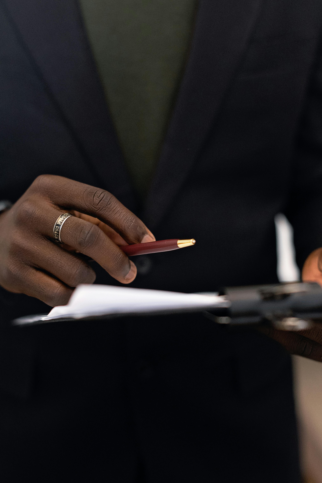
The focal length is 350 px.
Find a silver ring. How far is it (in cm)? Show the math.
Position in the image: (59, 226)
Opposite edges: (55, 241), (65, 213)
Span in the image = sqrt((65 - 55)^2 + (241 - 213)^2) = 30 px
Real span: about 2.1 cm
Distance = focal length * real span / span in the image = 350 * 2.1 / 30 = 24.5 cm
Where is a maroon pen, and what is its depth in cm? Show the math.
Position in the image: (155, 247)
Opposite edges: (120, 248), (195, 242)
Span in the image = sqrt((195 - 120)^2 + (248 - 242)^2) = 75 px
Real span: about 5.0 cm
Distance = focal length * real span / span in the image = 350 * 5.0 / 75 = 23.3 cm
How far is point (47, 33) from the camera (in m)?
0.298
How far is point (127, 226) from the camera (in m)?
0.248
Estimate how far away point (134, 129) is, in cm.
35.0
